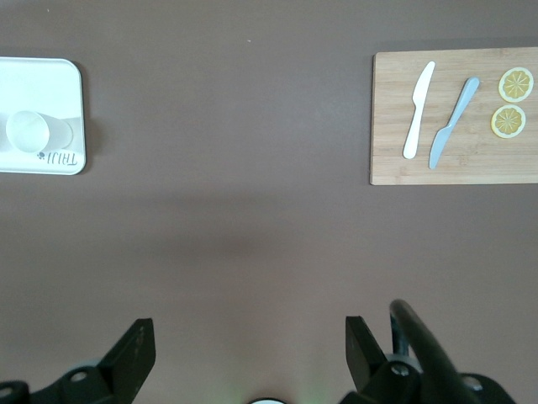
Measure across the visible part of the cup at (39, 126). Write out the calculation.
Actual size ≈ 6.9 cm
Opposite edges: (39, 113), (39, 151)
Apparent size = 151 − 113 = 38 px
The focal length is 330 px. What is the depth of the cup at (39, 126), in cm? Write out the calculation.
Distance from the camera = focal length × actual size / apparent size = 330 × 6.9 / 38 = 59.9 cm
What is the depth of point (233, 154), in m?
0.64
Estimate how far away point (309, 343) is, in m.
0.69
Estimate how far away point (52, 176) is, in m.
0.66
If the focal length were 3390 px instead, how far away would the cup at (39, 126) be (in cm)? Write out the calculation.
Distance from the camera = focal length × actual size / apparent size = 3390 × 6.9 / 38 = 615.6 cm
